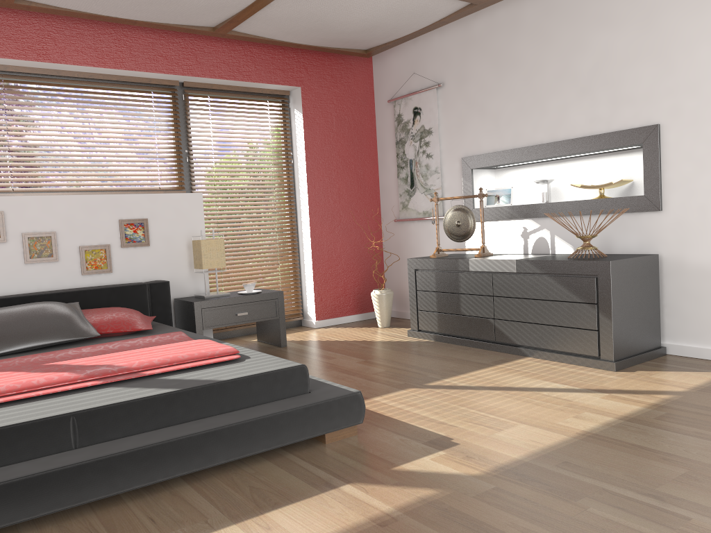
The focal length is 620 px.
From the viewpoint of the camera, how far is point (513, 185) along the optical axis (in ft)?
15.9

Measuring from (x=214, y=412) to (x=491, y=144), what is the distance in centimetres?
317

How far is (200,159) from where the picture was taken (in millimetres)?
5043

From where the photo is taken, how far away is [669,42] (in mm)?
3542

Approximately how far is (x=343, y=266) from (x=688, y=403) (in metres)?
3.33

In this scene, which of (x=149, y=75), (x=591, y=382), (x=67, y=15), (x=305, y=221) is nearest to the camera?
(x=591, y=382)

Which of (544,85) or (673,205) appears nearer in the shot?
(673,205)

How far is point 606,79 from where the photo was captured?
153 inches

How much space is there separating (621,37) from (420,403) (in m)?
2.58

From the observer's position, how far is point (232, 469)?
2.29m

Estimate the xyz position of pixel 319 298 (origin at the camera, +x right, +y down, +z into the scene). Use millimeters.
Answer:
(-317, 280, 5461)

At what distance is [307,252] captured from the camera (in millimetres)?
5459

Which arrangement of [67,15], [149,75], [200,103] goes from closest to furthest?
[67,15], [149,75], [200,103]

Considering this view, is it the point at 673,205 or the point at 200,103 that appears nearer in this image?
the point at 673,205

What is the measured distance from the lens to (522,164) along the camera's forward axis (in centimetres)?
472

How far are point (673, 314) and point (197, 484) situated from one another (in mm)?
2902

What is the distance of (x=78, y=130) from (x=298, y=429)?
3.16 m

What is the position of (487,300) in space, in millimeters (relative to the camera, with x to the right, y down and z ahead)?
(880, 224, 4096)

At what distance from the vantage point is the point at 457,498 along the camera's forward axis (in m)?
1.94

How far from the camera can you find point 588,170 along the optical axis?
4313mm

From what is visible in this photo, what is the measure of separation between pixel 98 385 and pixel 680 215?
3.21 m

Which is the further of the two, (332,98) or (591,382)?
(332,98)

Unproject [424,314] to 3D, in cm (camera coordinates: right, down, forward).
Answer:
(52, 36, 462)
